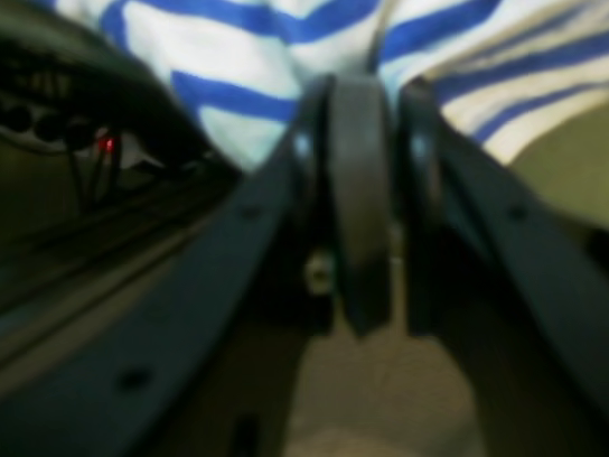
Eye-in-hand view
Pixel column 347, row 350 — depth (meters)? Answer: Maybe 0.924m.
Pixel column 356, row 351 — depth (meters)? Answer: Maybe 0.922m.
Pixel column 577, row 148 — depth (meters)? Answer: Maybe 0.132m.
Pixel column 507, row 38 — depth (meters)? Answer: Maybe 0.111m.
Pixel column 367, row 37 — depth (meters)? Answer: Maybe 0.113m.
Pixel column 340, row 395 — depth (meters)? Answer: Maybe 0.942m.
